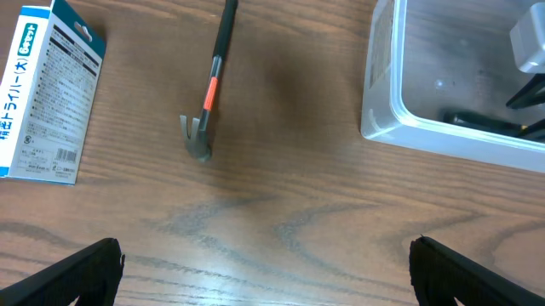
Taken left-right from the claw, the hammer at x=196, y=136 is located 7.1 centimeters left.
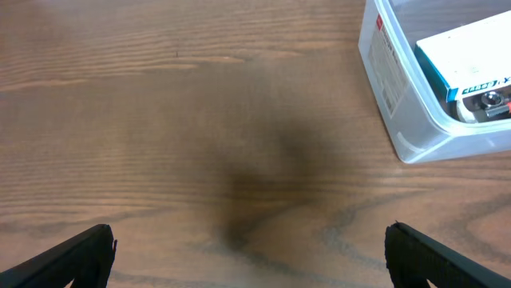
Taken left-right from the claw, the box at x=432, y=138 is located 13.2 centimeters right.
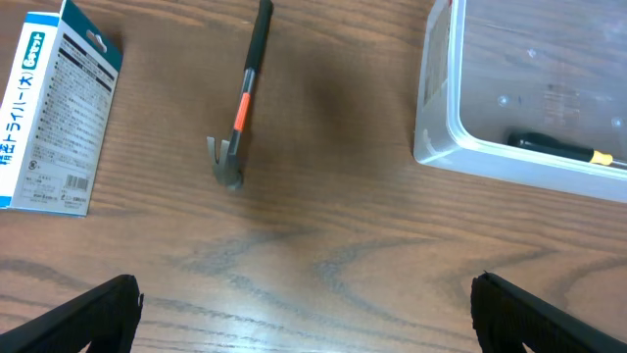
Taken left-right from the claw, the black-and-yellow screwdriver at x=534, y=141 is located 21.0 centimeters right.
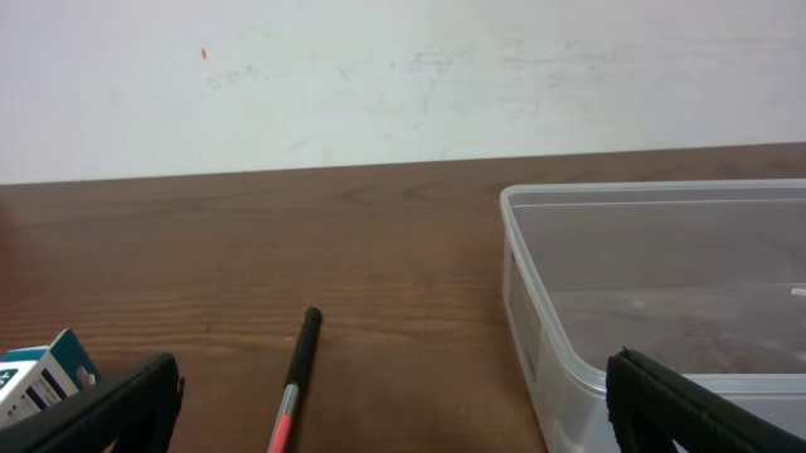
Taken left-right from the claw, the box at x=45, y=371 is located 19.2 centimeters left.
